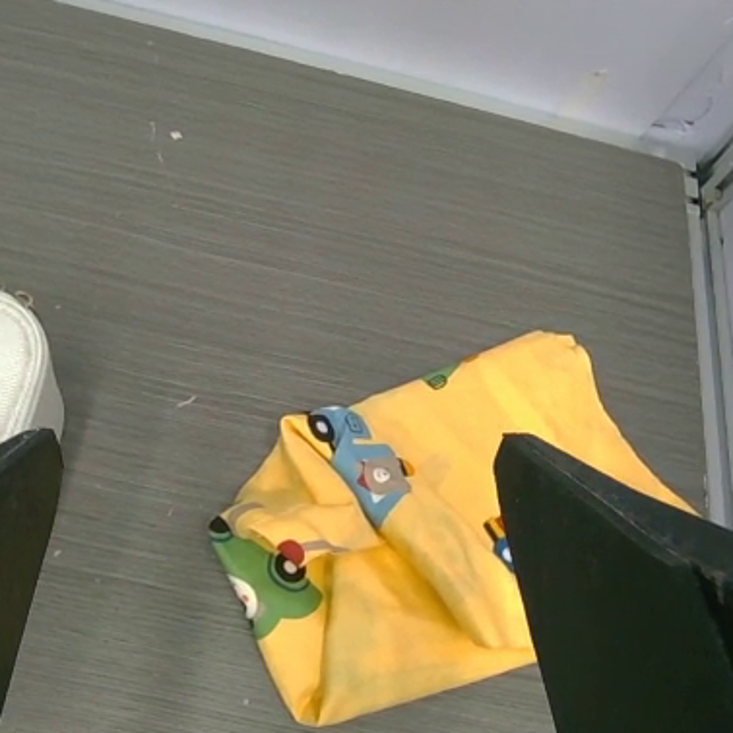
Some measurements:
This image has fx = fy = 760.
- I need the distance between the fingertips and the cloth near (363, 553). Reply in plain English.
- My estimate: 27.1 cm.
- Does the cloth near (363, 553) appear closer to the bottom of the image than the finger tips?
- Yes.
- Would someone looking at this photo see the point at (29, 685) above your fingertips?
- No.
